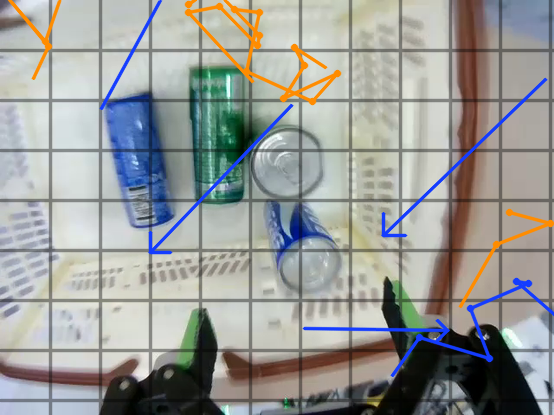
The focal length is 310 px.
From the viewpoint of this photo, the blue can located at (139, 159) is 10.5 inches away.
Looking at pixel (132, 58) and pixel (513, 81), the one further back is pixel (132, 58).
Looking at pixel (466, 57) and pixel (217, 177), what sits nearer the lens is pixel (466, 57).
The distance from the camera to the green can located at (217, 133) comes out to 10.6 inches.
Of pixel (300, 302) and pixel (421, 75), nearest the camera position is pixel (421, 75).
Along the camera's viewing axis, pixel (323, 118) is 12.6 inches out.
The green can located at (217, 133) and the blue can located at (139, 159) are 3.0 inches apart.
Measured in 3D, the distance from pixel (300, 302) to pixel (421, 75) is 7.9 inches.
